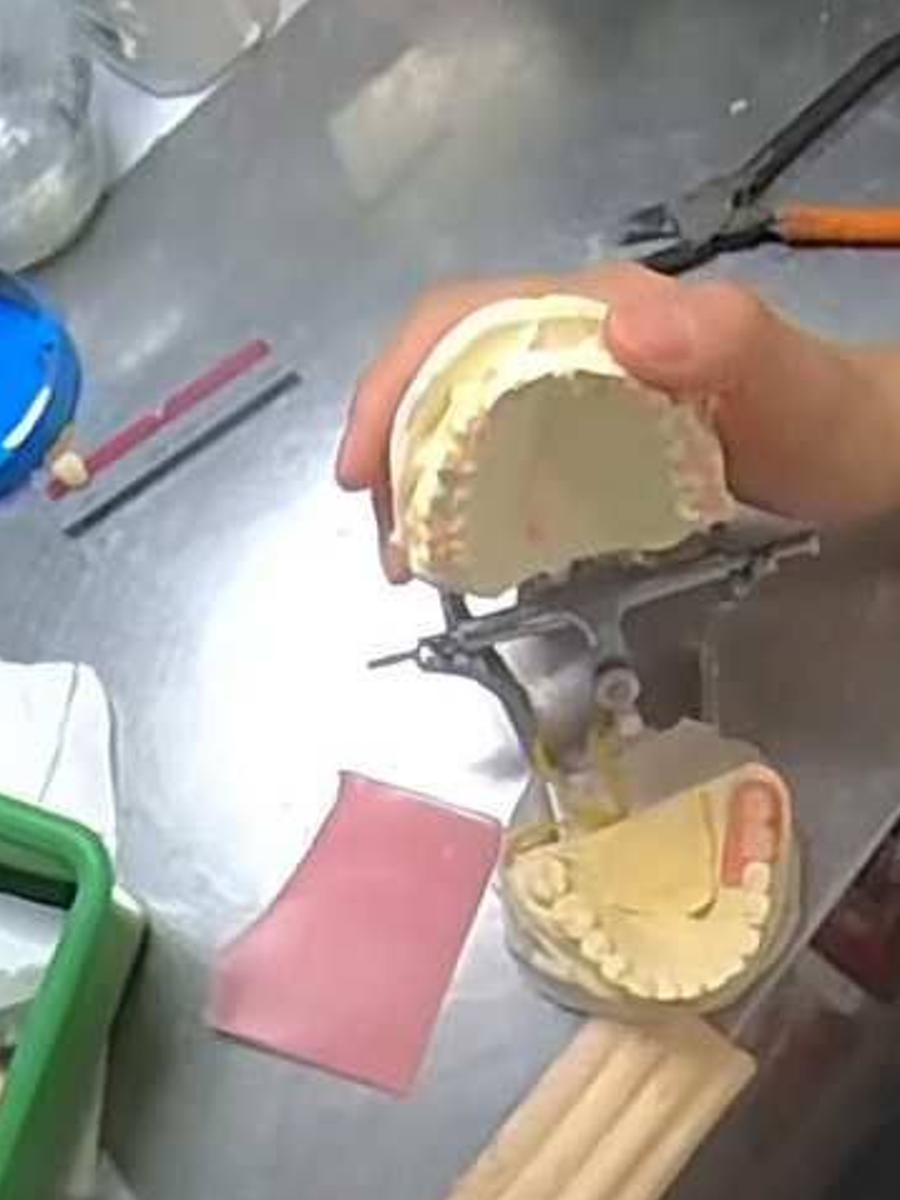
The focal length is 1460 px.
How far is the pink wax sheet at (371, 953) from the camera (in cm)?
39.1
